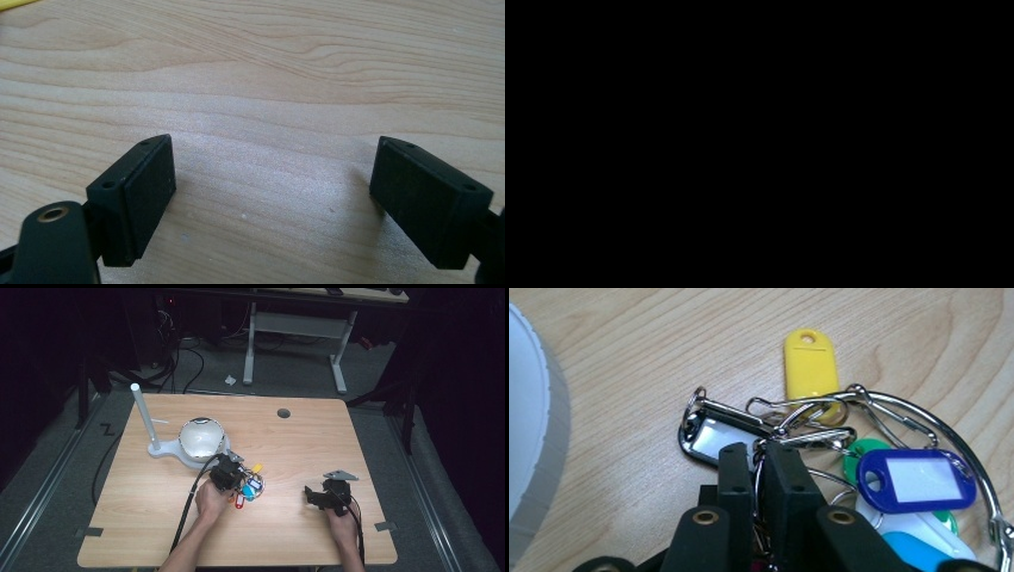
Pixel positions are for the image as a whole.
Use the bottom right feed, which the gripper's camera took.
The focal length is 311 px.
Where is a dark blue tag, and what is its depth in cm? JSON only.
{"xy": [918, 478], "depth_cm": 10.2}
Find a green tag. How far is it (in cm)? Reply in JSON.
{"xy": [859, 455], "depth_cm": 11.3}
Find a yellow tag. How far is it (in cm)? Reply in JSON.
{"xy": [811, 361], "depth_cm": 13.2}
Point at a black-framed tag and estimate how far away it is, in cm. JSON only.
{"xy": [710, 437], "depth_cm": 11.8}
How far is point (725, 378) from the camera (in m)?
0.132
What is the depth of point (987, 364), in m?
0.138
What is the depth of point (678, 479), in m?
0.114
